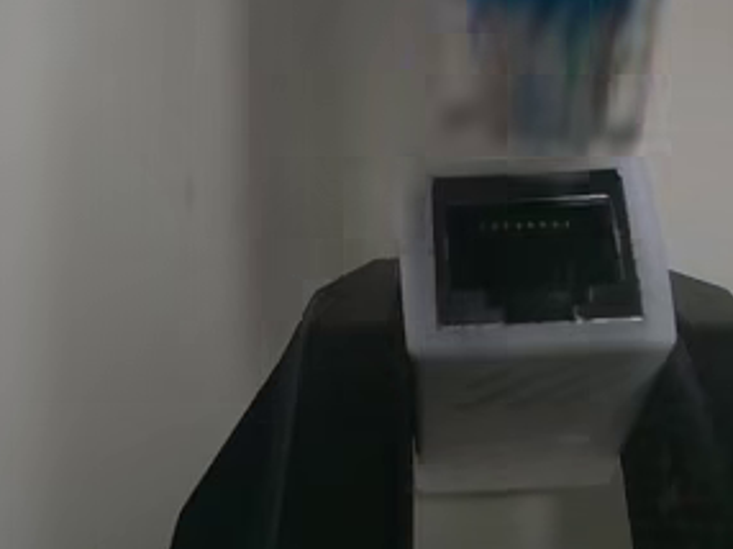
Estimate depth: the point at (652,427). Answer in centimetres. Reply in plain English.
Looking through the camera, the point at (652,427) is about 8.1 cm away.
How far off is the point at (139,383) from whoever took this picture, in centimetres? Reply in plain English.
The point at (139,383) is at a depth of 10.7 cm.
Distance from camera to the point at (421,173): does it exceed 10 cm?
no
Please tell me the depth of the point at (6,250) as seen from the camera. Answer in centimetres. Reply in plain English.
Measured from the camera, the point at (6,250) is 11.3 cm away.
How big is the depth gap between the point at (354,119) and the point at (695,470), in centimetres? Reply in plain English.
From the viewpoint, the point at (354,119) is farther than the point at (695,470) by approximately 4.4 cm.
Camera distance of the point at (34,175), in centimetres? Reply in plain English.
Relative to the camera, the point at (34,175) sits at a depth of 11.6 cm.
